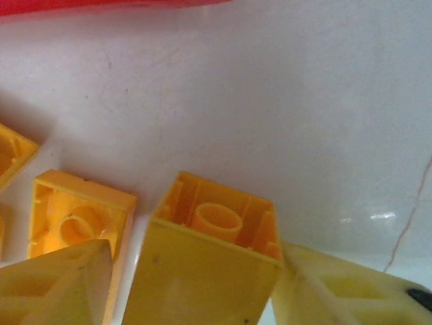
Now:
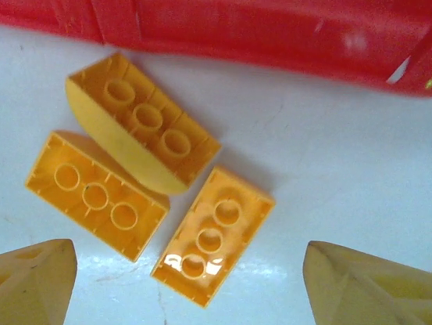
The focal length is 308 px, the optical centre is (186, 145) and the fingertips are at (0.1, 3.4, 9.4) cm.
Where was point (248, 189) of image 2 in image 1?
[89, 197]
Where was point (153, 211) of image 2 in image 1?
out of view
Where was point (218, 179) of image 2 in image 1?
[45, 192]
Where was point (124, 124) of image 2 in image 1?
out of view
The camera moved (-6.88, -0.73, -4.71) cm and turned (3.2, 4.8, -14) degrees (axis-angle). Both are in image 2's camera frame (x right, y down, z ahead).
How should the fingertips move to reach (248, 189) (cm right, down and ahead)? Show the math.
Same point in image 1: (89, 197)
Lens distortion: small
Corrected for the turn = (89, 197) rotated by (-3.2, -4.8, 14) degrees = (47, 187)
Parallax in x = 47 - 248 = -201 px
Pixels from centre = 47 - 186 = -139 px
Depth = (focal length · move right - pixels from centre · move ahead) / parallax = (308 · (-6.88) - (-139) · (-4.71)) / (-201) = (-2119.04 - 654.69) / (-201) = -2773.73 / (-201) = 13.8 cm
Right of the camera = (x - centre x) · depth / focal length = (248 - 186) · 13.8 / 308 = 2.8 cm
Down from the camera = (y - centre y) · depth / focal length = (189 - 145) · 13.8 / 308 = 2.0 cm
Offset = (right, down, depth) - fingertips = (2.8, 2.0, 13.8) - (0.1, 3.4, 9.4) = (2.7, -1.4, 4.4) cm
Between the fingers? no
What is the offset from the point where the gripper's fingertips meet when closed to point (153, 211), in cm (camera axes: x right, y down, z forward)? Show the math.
Same point in image 1: out of view, so can't triangulate
Depth by eye ≈ 13.7 cm
Right of the camera = (x - centre x) · depth / focal length = (153 - 186) · 13.7 / 308 = -1.5 cm
Down from the camera = (y - centre y) · depth / focal length = (211 - 145) · 13.7 / 308 = 2.9 cm
Offset = (right, down, depth) - fingertips = (-1.5, 2.9, 13.7) - (0.1, 3.4, 9.4) = (-1.6, -0.5, 4.3) cm
Between the fingers? no
